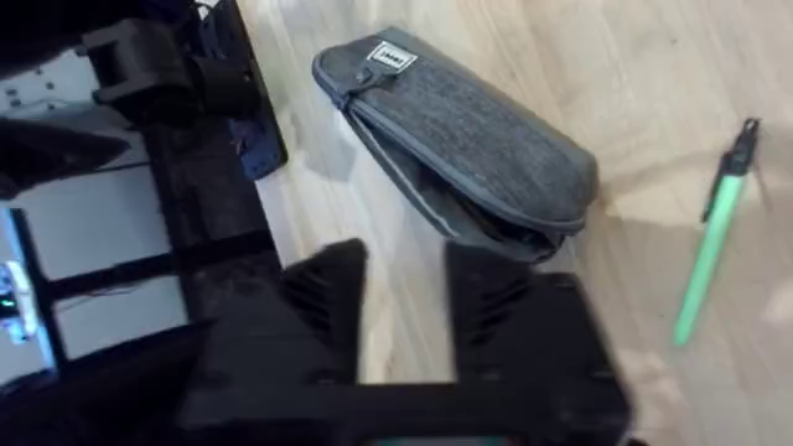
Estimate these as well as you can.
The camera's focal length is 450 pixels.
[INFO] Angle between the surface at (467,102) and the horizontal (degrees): 66
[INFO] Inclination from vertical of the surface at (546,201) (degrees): 33
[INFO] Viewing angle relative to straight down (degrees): 39
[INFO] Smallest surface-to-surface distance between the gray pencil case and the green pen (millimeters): 60
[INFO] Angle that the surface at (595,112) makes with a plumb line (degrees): 90
